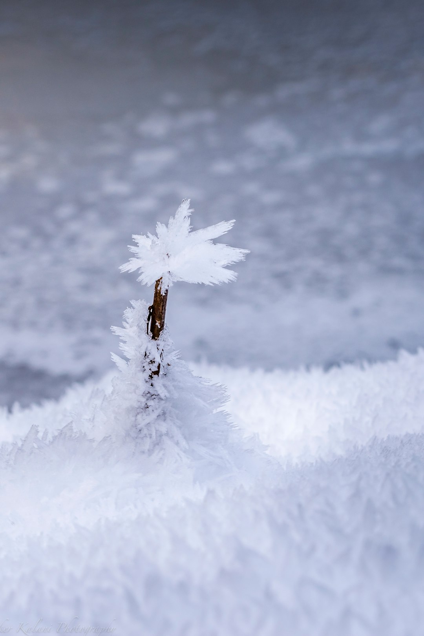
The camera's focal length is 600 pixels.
The camera is separated from the point at (376, 501) by 6.3in.
In camera coordinates, the brown wooden stick has a depth of 8.2in.
The distance between the lens and the point at (123, 430) is 8.3in.
The estimated depth of the point at (200, 472) from the camera is 8.1in.
A string stretched from the point at (87, 485) to the brown wooden stick at (157, 316) would measure 2.4in.
A string stretched from the point at (200, 472) to the point at (123, 430) would measure 1.2in.
The point at (87, 485) sits 7.5in from the camera.
